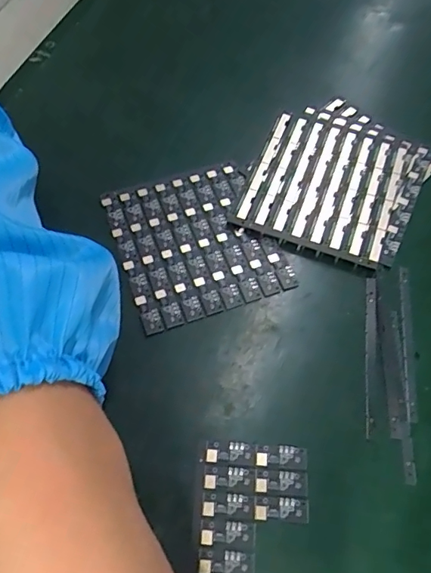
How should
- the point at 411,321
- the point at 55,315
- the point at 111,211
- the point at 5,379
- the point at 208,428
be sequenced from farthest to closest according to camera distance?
the point at 111,211, the point at 411,321, the point at 208,428, the point at 55,315, the point at 5,379

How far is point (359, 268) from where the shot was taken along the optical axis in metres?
0.29

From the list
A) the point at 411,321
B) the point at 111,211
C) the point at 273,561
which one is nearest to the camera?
the point at 273,561

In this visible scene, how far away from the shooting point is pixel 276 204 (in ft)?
1.02

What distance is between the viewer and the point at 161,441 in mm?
245

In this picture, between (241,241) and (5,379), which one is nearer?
(5,379)

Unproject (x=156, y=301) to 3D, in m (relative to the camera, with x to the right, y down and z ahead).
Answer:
(-0.034, 0.009, 0.282)

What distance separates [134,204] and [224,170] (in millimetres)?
65

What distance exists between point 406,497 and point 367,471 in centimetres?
2.1

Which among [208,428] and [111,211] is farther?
[111,211]

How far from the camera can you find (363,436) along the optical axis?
25.2 centimetres

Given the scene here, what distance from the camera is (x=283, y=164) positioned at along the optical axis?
1.072ft

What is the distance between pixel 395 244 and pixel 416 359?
74mm

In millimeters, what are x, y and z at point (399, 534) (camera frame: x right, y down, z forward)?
(88, 118, 231)

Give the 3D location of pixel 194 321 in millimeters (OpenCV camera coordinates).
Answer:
(-12, 21, 279)

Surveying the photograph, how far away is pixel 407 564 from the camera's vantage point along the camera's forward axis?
0.737 ft

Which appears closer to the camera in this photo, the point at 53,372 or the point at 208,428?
the point at 53,372

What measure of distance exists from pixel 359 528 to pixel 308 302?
0.12 meters

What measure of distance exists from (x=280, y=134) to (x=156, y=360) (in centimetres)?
18.3

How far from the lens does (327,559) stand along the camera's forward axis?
224 millimetres

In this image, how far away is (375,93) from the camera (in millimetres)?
464

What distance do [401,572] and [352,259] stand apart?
165 mm

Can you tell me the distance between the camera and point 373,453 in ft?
0.81
